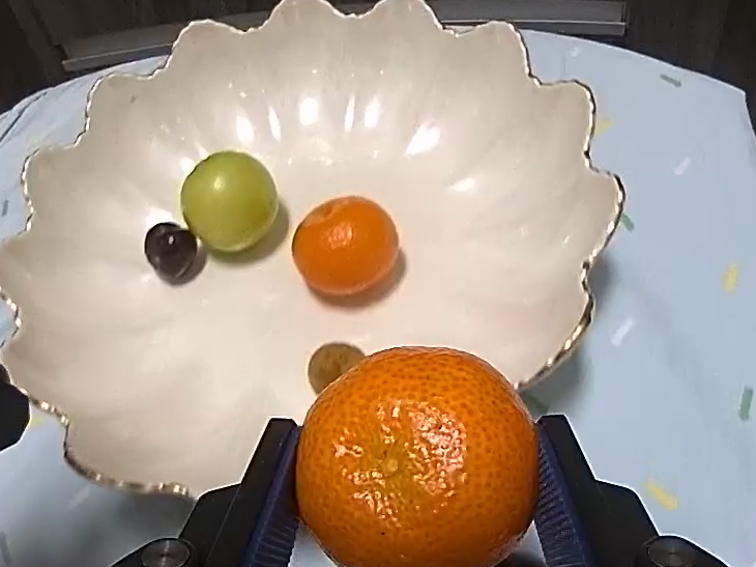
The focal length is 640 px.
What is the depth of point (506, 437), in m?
0.100
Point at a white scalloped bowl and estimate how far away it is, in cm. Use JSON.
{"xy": [490, 134], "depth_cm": 32.4}
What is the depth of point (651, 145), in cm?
34.3
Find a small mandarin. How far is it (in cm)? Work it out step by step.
Position in the image: (345, 246)
Edge pixels: (298, 272), (396, 228)
Apparent size = √((396 - 298)² + (272 - 228)²) = 107 px
Physical size ≈ 4.7 cm
Depth = focal length × physical size / apparent size = 640 × 4.7 / 107 = 28.1 cm
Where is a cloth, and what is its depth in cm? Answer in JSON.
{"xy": [707, 383], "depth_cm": 25.7}
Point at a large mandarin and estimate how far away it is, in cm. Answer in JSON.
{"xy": [417, 465], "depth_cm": 9.5}
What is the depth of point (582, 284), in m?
0.231
